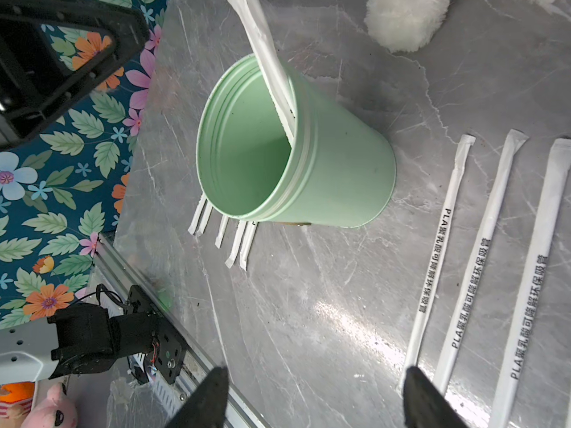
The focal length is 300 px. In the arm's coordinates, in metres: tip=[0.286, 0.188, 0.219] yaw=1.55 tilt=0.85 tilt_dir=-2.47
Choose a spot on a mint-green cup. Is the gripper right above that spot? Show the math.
Mint-green cup: pixel (326, 181)
Where the gripper would land: (448, 309)
Offset right in the picture ≈ -0.050 m
Offset up in the picture ≈ 0.089 m
Picture right, in the arm's axes = (cos(yaw), sin(yaw)) = (cos(1.55), sin(1.55)) = (0.021, 1.000)
Picture up, in the arm's axes = (-sin(yaw), cos(yaw)) = (-1.000, 0.021)
Move = offset right × picture right + offset up × picture up = -0.050 × (0.021, 1.000) + 0.089 × (-1.000, 0.021) = (-0.090, -0.048) m
New position = tip + move = (0.286, 0.188) + (-0.090, -0.048) = (0.196, 0.140) m
Length of the move = √((-0.090)² + (-0.048)²) = 0.102 m
Lined up (within 0.02 m)? 0.102 ≥ 0.02, so no
